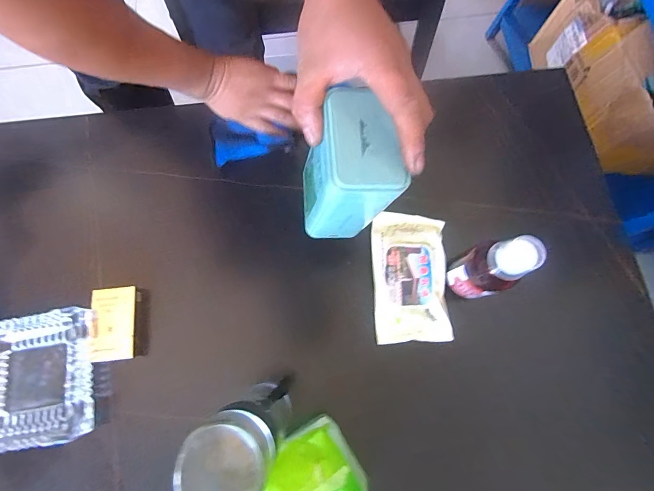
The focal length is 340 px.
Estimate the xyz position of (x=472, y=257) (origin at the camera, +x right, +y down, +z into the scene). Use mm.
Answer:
(161, 13, 393)

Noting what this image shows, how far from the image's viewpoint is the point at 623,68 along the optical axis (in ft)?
2.444

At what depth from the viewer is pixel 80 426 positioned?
393 mm

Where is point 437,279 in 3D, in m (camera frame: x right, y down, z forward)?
(0.139, 0.042, 0.448)

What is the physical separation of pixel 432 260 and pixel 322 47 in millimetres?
295

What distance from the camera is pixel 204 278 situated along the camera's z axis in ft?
2.503

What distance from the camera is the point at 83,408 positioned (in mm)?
399

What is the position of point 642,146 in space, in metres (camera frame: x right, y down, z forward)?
(0.715, -0.228, 0.818)

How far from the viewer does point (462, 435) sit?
0.625m

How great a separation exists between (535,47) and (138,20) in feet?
3.438

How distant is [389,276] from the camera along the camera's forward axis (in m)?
0.431

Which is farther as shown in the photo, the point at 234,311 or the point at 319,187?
the point at 234,311

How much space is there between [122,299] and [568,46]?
1.084m

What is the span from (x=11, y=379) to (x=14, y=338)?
0.052 meters

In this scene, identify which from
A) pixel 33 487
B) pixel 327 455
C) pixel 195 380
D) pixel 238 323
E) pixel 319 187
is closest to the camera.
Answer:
pixel 319 187

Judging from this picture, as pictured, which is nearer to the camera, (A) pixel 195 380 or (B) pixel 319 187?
(B) pixel 319 187

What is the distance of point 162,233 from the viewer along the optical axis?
72.1 cm

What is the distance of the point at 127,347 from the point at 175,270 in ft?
1.114

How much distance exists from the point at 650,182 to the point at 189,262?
110.3cm

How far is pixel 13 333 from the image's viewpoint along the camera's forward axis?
41.8 cm

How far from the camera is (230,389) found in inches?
28.22

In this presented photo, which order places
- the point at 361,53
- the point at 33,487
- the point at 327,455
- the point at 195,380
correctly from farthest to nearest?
the point at 195,380, the point at 33,487, the point at 327,455, the point at 361,53

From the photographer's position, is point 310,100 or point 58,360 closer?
point 310,100
